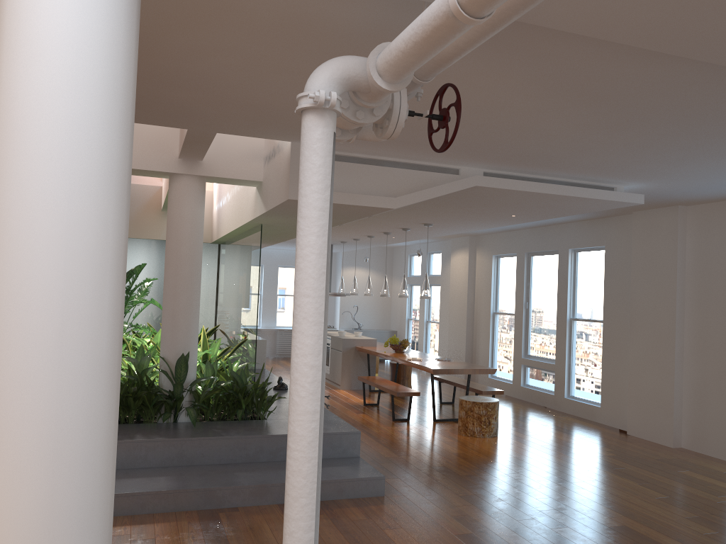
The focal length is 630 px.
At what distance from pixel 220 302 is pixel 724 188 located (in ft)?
22.0

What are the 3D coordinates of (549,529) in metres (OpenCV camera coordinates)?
(1.29, 1.77, 4.33)

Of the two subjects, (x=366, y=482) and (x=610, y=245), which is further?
(x=610, y=245)

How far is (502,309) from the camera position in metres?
10.8

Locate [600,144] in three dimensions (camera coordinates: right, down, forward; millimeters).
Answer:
(1704, -912, 4505)

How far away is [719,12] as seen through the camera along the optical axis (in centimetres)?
224

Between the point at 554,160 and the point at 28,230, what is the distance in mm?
4367

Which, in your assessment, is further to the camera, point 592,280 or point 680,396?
point 592,280

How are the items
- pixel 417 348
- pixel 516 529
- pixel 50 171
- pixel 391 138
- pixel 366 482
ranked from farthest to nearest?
pixel 417 348
pixel 366 482
pixel 516 529
pixel 391 138
pixel 50 171

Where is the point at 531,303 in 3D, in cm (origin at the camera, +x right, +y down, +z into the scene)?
(266, 50, 994)

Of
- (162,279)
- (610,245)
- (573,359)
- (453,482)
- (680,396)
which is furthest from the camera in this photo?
(162,279)

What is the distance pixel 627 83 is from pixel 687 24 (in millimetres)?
893

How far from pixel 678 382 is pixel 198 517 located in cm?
539

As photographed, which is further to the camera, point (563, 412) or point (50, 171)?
point (563, 412)

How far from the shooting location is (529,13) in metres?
2.31

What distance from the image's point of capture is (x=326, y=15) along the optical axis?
2.58 metres

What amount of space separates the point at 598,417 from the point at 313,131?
7558mm

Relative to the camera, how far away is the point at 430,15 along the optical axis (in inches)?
59.8

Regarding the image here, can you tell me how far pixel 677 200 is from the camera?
671 centimetres

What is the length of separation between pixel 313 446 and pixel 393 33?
181 centimetres

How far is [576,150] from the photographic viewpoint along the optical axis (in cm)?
470

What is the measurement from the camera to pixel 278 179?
518cm

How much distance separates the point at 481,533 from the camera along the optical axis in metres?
4.20
